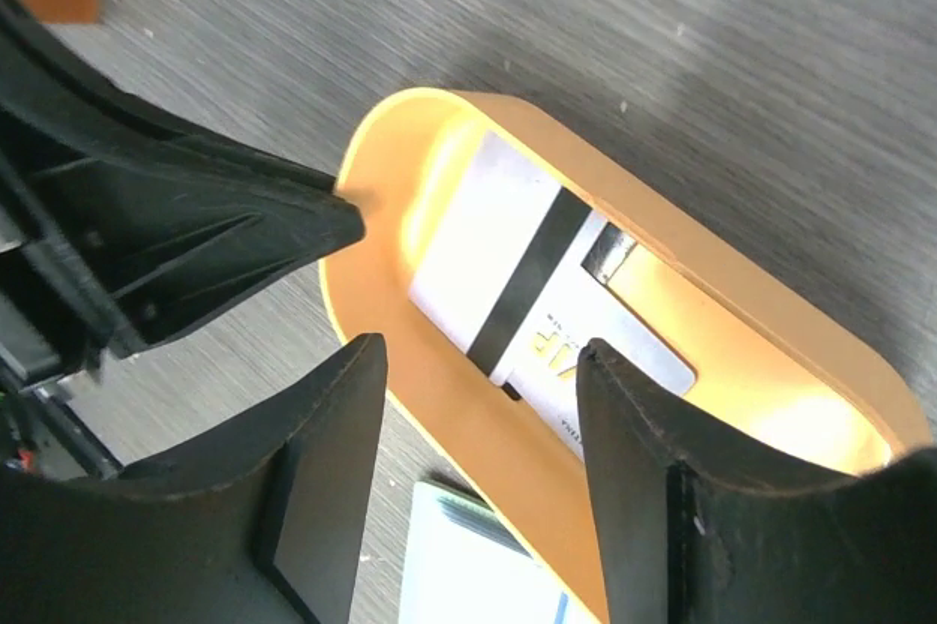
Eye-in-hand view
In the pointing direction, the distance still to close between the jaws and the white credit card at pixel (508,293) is 5.7 cm.
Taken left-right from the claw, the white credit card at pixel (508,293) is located 1.0 cm to the right.
